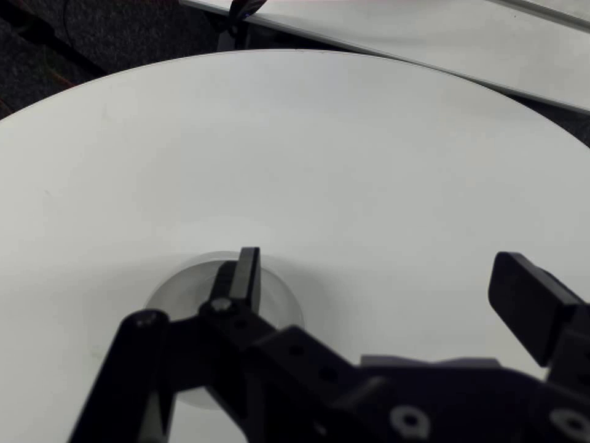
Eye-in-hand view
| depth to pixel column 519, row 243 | 485 millimeters |
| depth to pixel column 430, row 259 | 474 millimeters |
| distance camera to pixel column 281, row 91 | 403 millimeters |
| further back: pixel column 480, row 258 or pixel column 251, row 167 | pixel column 480, row 258 |
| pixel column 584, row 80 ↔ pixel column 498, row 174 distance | 125 millimeters |
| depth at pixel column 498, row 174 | 457 millimeters |
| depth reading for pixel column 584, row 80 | 443 millimeters |
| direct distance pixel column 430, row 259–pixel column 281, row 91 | 245 millimeters |
